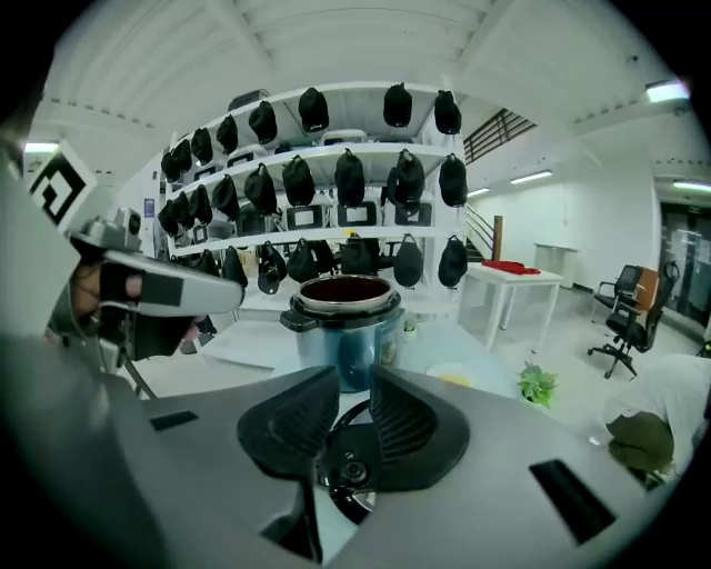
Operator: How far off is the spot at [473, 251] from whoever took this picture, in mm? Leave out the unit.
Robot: 3712
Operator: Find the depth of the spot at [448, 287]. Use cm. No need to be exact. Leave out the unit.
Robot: 84
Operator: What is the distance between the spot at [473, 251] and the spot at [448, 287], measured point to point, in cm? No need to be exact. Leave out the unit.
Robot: 395
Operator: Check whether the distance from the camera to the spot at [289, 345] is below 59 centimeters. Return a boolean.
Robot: false
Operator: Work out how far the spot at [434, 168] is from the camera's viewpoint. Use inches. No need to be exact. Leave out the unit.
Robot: 34
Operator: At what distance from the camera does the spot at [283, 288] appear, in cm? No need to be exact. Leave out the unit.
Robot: 115
